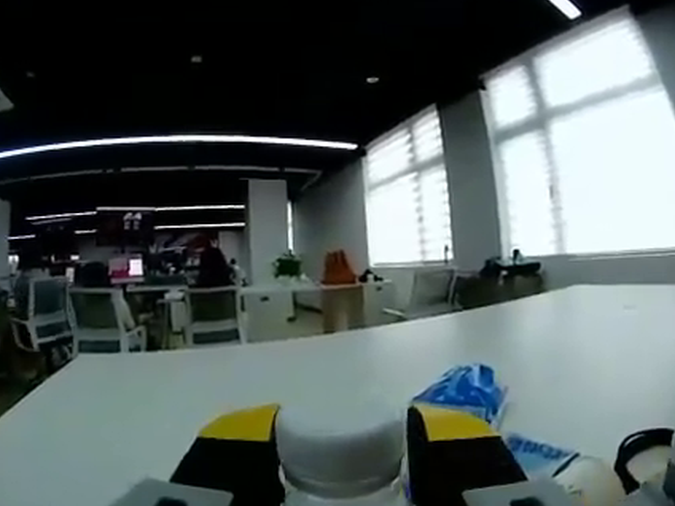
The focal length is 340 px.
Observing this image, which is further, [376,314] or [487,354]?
[376,314]

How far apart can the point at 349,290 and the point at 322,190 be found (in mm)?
3128

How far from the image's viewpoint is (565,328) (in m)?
0.745

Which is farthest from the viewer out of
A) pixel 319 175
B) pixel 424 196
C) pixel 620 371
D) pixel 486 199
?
pixel 319 175

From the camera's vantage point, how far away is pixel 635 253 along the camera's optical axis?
1614mm

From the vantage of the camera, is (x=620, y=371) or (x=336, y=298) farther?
(x=336, y=298)

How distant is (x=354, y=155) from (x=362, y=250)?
5.623 ft

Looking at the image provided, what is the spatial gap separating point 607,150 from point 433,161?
7.752 feet

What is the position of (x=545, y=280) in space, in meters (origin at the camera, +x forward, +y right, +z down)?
(2.412, 1.711, 0.234)

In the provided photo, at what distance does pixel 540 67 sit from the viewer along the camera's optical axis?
2.321m

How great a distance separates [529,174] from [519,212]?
1.216ft

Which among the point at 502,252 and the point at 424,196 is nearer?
the point at 502,252

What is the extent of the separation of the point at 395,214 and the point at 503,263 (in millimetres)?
2460

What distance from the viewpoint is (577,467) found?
5.93 inches

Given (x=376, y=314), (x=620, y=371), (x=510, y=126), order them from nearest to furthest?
(x=620, y=371), (x=510, y=126), (x=376, y=314)

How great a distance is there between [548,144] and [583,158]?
40.3cm

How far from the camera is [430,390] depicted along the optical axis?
36.7 cm

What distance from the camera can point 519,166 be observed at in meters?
2.741

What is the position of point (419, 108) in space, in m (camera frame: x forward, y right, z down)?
(4.164, 1.083, -1.941)

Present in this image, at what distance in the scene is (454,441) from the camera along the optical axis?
8.0 centimetres

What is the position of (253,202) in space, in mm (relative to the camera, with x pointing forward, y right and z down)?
(5583, -1423, -844)

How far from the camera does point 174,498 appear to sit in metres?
0.053

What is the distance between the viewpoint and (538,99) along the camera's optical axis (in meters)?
2.411
